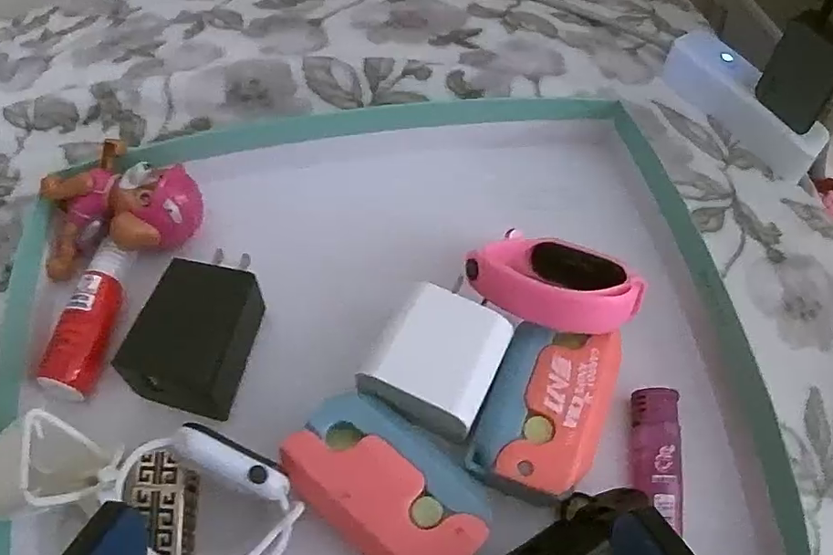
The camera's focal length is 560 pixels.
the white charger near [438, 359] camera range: 18.3 centimeters
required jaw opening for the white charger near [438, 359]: 4.0 centimeters
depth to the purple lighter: 17.9 centimeters
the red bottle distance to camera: 20.1 centimeters
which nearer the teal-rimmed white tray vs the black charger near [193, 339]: the black charger
